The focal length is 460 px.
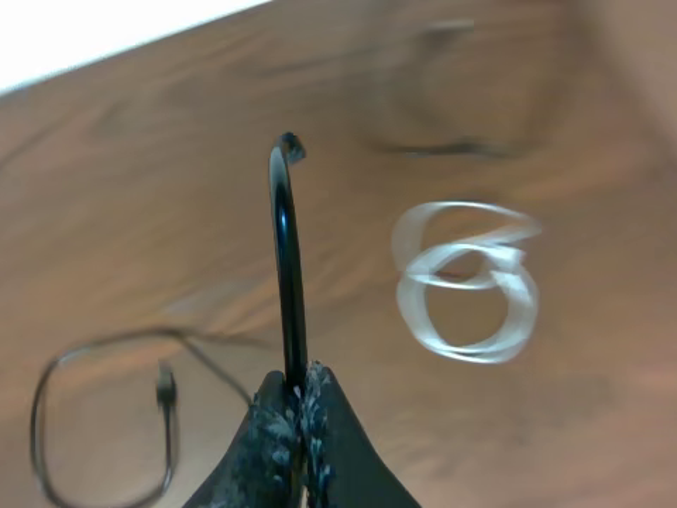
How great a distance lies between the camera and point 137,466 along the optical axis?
39.0cm

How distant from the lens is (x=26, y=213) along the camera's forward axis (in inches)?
17.31

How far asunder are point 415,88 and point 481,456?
1.212 ft

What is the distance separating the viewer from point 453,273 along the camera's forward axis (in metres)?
0.454

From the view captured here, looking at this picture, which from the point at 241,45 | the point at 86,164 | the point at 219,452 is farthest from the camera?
the point at 241,45

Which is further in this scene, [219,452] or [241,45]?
[241,45]

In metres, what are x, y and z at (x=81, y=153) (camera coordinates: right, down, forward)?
(-0.275, -0.108, 0.460)

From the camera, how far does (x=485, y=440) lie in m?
0.418

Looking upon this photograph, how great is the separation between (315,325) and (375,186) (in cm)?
15.3

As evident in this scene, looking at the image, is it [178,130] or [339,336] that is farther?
[178,130]

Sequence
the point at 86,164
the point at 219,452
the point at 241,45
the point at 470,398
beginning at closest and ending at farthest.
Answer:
the point at 219,452
the point at 470,398
the point at 86,164
the point at 241,45

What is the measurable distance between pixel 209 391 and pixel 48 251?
0.712 ft

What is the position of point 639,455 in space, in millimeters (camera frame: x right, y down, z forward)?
(259, 174, 425)

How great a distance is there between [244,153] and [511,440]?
37.2 centimetres

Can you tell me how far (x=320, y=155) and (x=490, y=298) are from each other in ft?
0.714

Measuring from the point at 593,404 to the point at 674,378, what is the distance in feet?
0.258

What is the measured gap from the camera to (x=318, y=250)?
451mm

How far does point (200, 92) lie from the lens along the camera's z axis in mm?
487

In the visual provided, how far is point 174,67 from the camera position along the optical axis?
0.493m

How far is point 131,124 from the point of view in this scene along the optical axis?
18.59 inches

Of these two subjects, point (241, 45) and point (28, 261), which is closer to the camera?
point (28, 261)

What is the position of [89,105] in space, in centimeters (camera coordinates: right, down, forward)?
(-27.5, -16.5, 47.5)

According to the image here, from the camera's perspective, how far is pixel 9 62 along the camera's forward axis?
1.485 ft
